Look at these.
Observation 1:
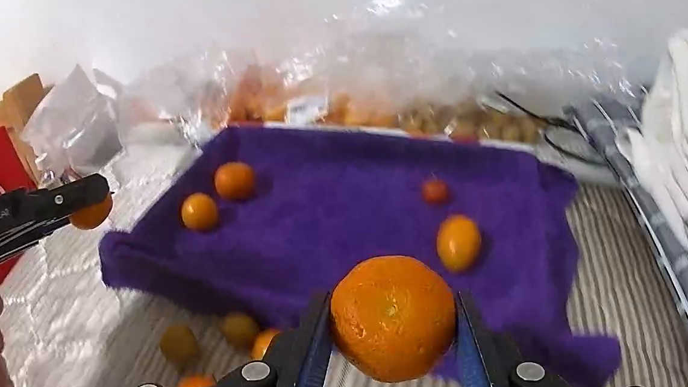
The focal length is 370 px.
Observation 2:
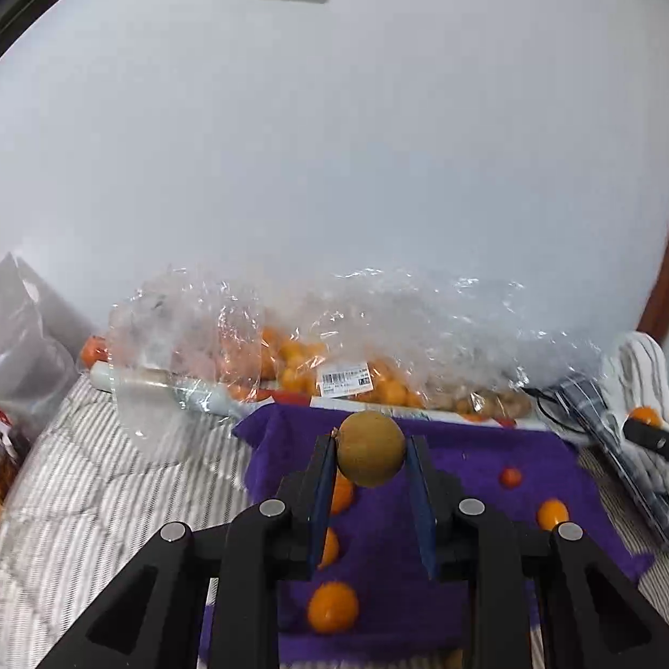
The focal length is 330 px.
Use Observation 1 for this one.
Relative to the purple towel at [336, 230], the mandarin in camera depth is closer.
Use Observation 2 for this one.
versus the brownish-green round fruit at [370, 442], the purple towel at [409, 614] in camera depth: farther
